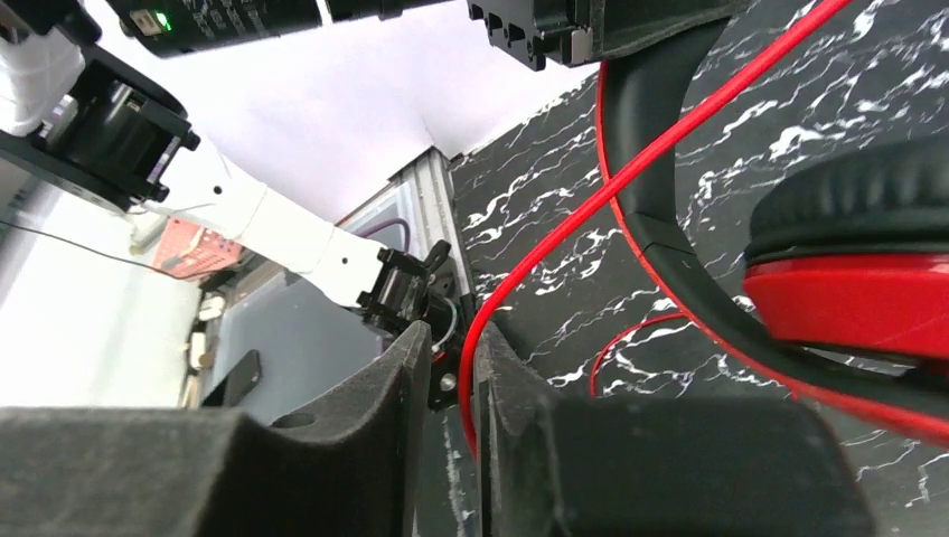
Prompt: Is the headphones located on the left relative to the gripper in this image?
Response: nope

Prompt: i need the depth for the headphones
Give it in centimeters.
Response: roughly 9.4 cm

